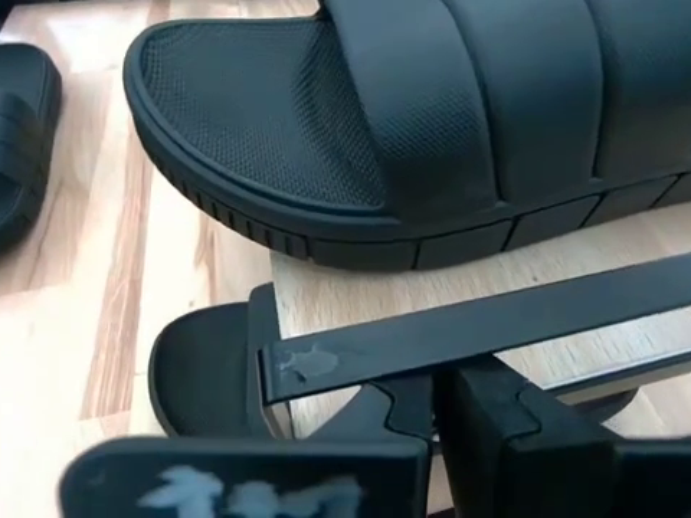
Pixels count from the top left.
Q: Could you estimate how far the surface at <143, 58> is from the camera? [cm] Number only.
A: 13.2
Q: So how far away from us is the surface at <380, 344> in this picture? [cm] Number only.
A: 8.4
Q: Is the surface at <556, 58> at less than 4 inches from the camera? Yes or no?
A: yes
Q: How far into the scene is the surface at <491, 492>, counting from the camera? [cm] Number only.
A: 6.1
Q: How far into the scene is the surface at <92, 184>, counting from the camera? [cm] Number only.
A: 38.8
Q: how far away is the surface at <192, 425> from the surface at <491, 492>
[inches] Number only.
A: 8.5
